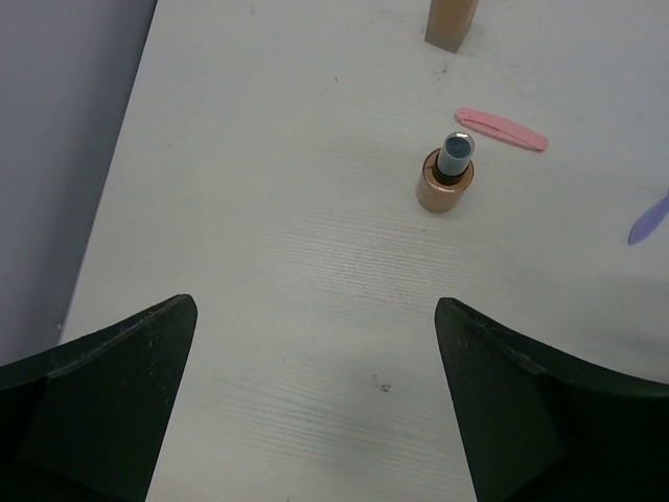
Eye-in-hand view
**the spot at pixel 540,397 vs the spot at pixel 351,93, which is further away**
The spot at pixel 351,93

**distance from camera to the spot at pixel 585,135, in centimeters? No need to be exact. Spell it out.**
Thirty-three centimetres

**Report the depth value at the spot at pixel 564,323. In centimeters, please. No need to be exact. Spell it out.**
Thirty-one centimetres

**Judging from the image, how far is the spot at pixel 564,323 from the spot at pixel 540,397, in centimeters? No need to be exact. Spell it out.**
Twenty-eight centimetres

